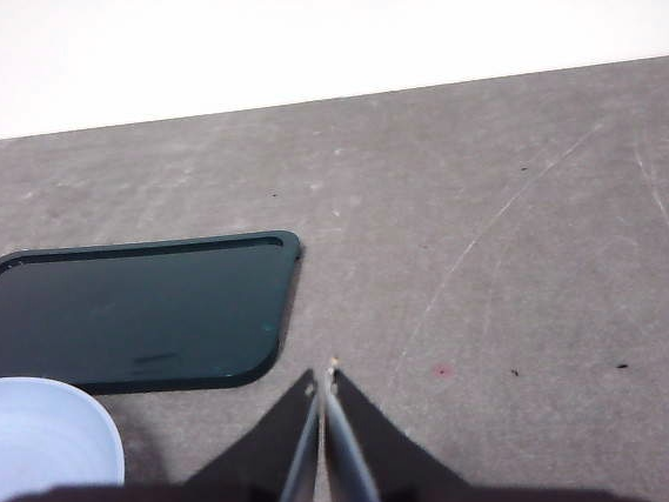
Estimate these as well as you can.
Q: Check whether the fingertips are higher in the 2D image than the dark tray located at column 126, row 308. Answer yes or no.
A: no
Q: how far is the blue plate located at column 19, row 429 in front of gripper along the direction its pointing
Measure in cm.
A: roughly 14.0 centimeters
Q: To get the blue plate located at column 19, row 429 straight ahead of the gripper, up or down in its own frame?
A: down
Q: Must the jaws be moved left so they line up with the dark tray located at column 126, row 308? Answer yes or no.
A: yes
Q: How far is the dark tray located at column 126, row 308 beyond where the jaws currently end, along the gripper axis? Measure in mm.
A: roughly 233 millimeters
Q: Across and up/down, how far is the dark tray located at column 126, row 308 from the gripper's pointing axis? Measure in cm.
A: 13.6 centimeters to the left, then 7.9 centimeters down
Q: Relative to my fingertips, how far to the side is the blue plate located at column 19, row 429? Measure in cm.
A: 16.7 centimeters to the left
